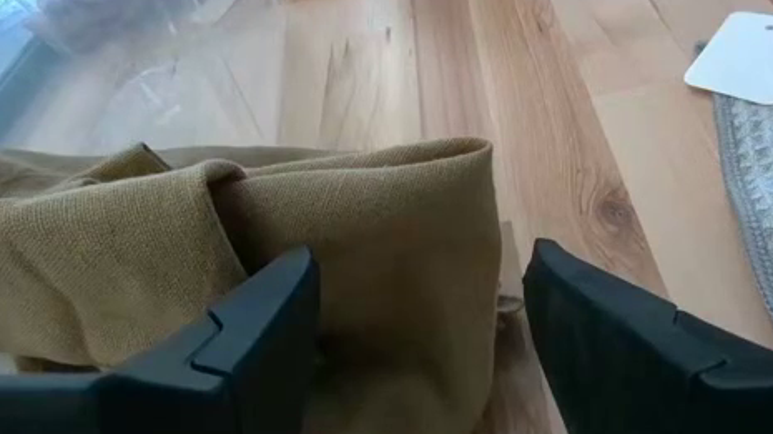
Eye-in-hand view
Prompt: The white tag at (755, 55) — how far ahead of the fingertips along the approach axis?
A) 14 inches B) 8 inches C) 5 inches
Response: C) 5 inches

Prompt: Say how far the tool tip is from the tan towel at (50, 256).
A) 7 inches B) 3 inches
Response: B) 3 inches

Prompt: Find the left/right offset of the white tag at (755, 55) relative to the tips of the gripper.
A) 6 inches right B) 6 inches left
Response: A) 6 inches right

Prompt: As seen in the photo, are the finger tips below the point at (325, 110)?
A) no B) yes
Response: B) yes

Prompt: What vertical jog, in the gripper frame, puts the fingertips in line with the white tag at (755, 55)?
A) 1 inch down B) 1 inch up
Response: B) 1 inch up

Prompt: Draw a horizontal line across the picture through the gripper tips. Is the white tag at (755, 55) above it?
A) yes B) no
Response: A) yes

